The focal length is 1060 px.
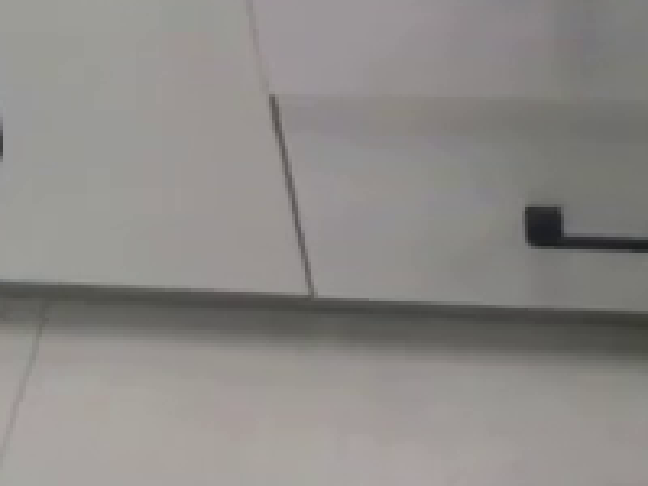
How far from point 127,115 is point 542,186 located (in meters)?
0.236

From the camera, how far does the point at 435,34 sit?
1.637ft

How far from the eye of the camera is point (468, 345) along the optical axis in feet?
2.654

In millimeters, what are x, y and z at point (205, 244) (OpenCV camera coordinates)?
(-77, -1, 684)

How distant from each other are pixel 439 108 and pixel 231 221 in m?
0.169

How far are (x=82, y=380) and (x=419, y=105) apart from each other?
1.342 ft

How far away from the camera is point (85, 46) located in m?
0.541

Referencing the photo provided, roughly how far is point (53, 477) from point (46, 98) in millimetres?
335

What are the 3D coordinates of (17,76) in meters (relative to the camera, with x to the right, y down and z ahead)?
(-0.166, -0.091, 0.563)

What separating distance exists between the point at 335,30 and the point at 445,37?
5.3 centimetres

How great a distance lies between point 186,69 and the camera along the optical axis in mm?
546

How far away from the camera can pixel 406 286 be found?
2.296 feet

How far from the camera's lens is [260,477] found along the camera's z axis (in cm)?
77.7

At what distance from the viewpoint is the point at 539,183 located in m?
0.595

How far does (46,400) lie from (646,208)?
0.476 meters

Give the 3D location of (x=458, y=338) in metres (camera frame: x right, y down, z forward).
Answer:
(0.101, 0.070, 0.812)

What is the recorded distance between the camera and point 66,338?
849 mm

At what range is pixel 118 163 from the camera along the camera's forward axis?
0.621 metres
